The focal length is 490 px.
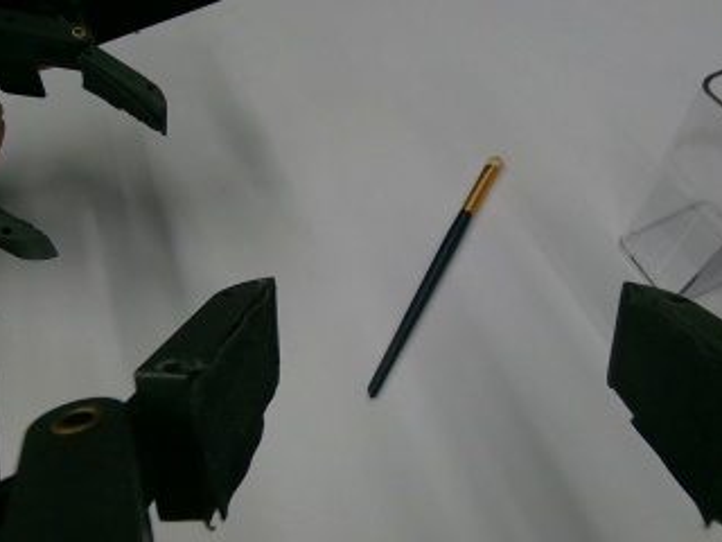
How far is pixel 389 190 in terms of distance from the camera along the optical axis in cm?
28.7

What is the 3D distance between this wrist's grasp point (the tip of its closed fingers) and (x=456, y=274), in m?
0.146

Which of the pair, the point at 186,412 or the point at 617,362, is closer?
the point at 186,412

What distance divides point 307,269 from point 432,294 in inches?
2.74

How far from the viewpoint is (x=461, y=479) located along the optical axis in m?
0.207

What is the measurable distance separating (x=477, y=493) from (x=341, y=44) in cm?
30.5

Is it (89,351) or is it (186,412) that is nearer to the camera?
(186,412)

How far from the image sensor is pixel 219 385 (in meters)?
0.071

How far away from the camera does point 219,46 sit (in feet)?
1.225

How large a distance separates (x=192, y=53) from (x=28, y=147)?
132 millimetres

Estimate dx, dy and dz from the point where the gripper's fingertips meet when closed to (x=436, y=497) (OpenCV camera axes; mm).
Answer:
(15, 89, 94)

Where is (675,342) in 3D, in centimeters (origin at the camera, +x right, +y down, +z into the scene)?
(5.4, 1.2, 7.9)

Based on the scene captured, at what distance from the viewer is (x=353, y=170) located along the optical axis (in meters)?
0.299

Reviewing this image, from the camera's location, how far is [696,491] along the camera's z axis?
7.5 cm

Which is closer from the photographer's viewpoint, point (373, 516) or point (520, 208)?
point (373, 516)

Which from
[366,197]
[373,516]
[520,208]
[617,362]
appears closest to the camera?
[617,362]

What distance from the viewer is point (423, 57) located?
335 millimetres

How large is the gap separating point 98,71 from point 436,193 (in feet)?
0.573

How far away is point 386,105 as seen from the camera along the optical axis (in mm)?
320

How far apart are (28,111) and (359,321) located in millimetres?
312

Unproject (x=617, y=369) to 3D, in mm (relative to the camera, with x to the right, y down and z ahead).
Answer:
(56, 21, 102)

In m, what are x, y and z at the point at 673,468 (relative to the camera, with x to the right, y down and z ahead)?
(0.054, 0.034, 0.081)

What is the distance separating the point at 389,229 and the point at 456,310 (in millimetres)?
62

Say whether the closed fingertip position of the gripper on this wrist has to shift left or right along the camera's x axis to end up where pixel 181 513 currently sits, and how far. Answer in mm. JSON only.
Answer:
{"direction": "left", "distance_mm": 42}

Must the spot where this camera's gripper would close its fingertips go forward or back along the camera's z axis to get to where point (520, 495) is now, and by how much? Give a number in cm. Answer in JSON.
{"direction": "forward", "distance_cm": 8.8}

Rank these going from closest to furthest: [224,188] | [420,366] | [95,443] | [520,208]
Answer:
[95,443]
[420,366]
[520,208]
[224,188]

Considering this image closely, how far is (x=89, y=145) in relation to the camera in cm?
34.9
